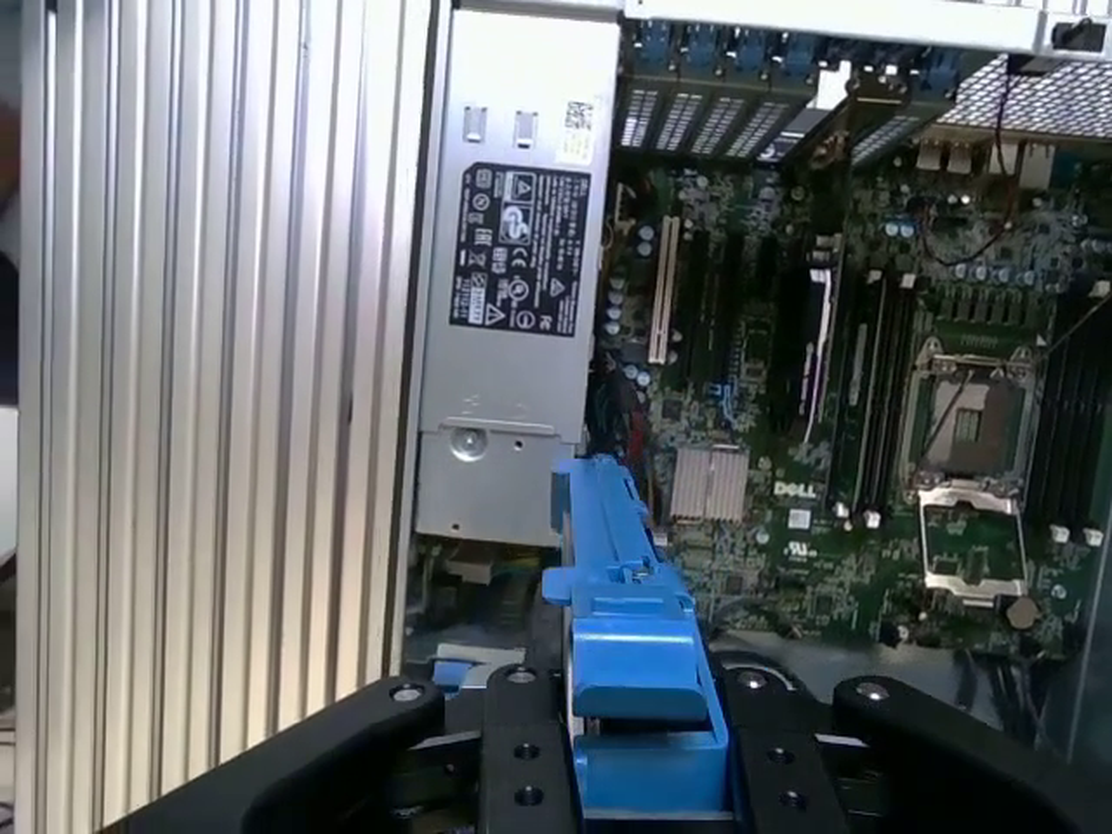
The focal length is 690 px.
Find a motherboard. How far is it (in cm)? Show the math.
Location: (852, 374)
Edges: (836, 639), (867, 171)
Span in pixels = sqrt((867 - 836)**2 + (639 - 171)**2) = 469 px
Real span ~ 29.3 cm
Depth = focal length * real span / span in pixels = 690 * 29.3 / 469 = 43.1 cm
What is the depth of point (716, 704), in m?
0.109
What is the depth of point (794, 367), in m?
0.365
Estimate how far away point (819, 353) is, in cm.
35.2
